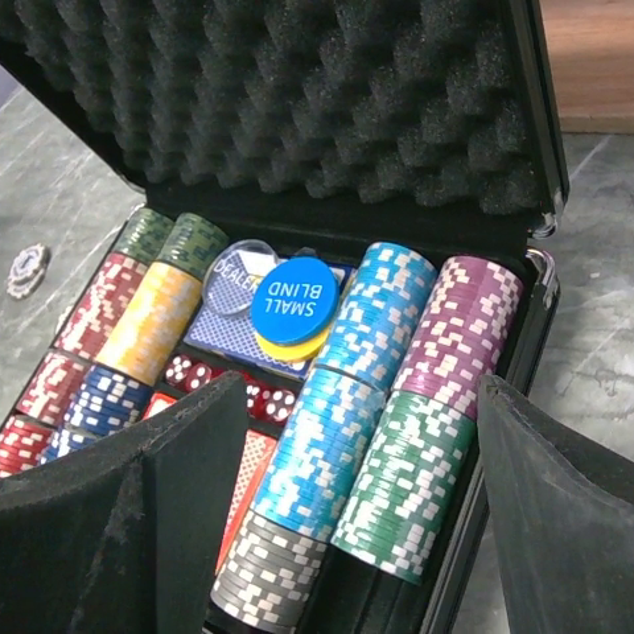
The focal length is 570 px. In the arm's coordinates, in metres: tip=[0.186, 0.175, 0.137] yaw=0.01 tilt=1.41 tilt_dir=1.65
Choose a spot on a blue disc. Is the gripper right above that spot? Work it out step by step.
Blue disc: pixel (295, 300)
Where the gripper would land: (489, 494)
Gap right in the image ≈ -0.082 m
Gap up in the image ≈ 0.096 m
Image right, in the arm's axes = (cos(yaw), sin(yaw)) = (cos(0.01), sin(0.01)) = (1.000, 0.010)
Image up, in the arm's axes = (-sin(yaw), cos(yaw)) = (-0.010, 1.000)
Move = gap right × image right + gap up × image up = -0.082 × (1.000, 0.010) + 0.096 × (-0.010, 1.000) = (-0.083, 0.095) m
Goal = tip + move = (0.186, 0.175) + (-0.083, 0.095) = (0.103, 0.270) m
Length of the move = √((-0.083)² + 0.095²) = 0.126 m
Lined up (within 0.02 m)? 0.126 ≥ 0.02, so no
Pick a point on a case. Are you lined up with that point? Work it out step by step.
Case: pixel (337, 124)
Where the gripper would land: (489, 494)
Gap right in the image ≈ -0.033 m
Gap up in the image ≈ 0.151 m
Image right, in the arm's axes = (cos(yaw), sin(yaw)) = (cos(0.01), sin(0.01)) = (1.000, 0.010)
Image up, in the arm's axes = (-sin(yaw), cos(yaw)) = (-0.010, 1.000)
Move = gap right × image right + gap up × image up = -0.033 × (1.000, 0.010) + 0.151 × (-0.010, 1.000) = (-0.035, 0.151) m
Goal = tip + move = (0.186, 0.175) + (-0.035, 0.151) = (0.151, 0.326) m
Length of the move = √((-0.035)² + 0.151²) = 0.155 m
Lined up (within 0.02 m)? 0.155 ≥ 0.02, so no
